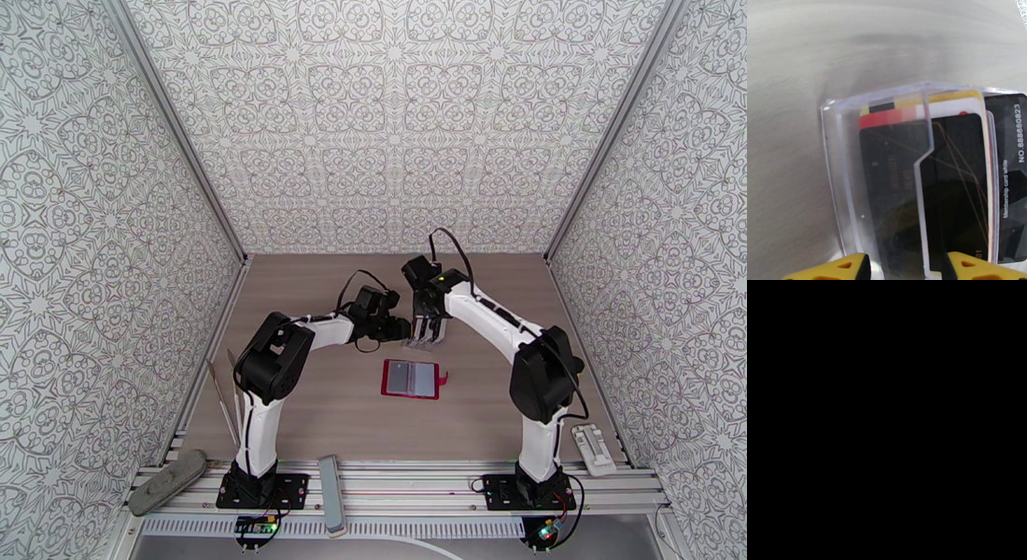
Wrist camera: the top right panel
The credit cards at pixel column 1011, row 174 sits six centimetres from the gripper's fingertips.
